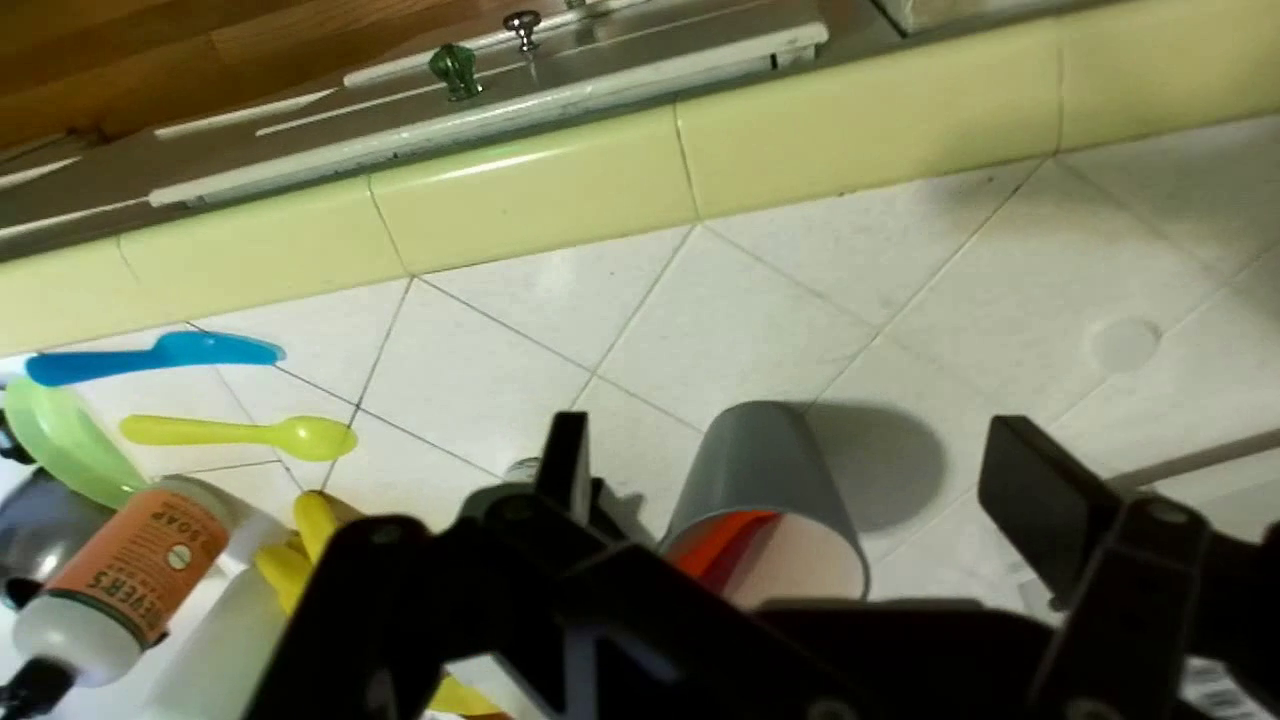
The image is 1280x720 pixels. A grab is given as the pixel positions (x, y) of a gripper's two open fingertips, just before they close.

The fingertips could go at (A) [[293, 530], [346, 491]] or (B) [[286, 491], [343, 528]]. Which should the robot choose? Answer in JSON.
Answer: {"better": "B", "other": "blocked"}

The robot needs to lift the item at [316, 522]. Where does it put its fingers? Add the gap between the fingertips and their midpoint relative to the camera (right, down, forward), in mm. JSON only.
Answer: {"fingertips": [[278, 511], [362, 513]], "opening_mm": 62, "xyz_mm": [-220, 101, 494]}

